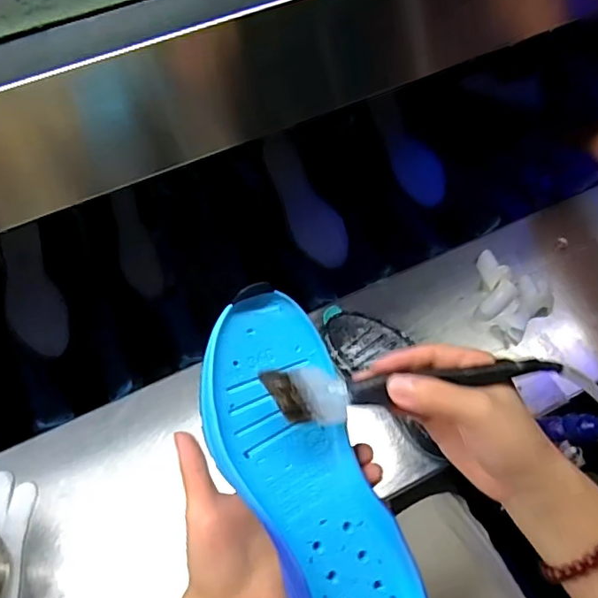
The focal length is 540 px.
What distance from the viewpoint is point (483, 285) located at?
71.8 cm

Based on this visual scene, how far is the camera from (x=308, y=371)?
0.321m

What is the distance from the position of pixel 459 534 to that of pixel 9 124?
770 millimetres

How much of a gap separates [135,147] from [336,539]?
687mm

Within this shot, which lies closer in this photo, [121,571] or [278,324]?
[278,324]

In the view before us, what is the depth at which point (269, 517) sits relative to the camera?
0.323 metres

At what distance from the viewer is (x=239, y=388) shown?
1.116 ft

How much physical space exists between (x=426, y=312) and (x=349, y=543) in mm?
412

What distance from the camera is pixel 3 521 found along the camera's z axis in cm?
56.5

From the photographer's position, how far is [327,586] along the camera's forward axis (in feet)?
1.056

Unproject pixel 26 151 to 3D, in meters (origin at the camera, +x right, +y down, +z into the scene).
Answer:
(-0.389, -0.211, 0.765)

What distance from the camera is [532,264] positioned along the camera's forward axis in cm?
73.4

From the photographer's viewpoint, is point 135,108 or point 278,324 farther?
point 135,108

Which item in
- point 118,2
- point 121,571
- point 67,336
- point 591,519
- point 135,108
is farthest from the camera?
point 135,108

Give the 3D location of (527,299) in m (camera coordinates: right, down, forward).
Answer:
(0.294, 0.001, 0.690)

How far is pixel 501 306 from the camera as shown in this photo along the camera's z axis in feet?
2.211

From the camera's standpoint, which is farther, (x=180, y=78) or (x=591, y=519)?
(x=180, y=78)

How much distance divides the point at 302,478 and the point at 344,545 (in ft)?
0.155

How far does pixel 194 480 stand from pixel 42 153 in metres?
0.632

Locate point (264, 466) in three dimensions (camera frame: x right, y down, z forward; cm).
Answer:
(-2.1, 10.4, 33.4)

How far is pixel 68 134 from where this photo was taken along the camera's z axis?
31.03 inches

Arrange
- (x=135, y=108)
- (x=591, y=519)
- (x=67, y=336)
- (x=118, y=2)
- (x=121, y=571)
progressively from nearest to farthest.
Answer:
(x=591, y=519) < (x=118, y=2) < (x=121, y=571) < (x=67, y=336) < (x=135, y=108)

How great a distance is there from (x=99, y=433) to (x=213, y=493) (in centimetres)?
32.6
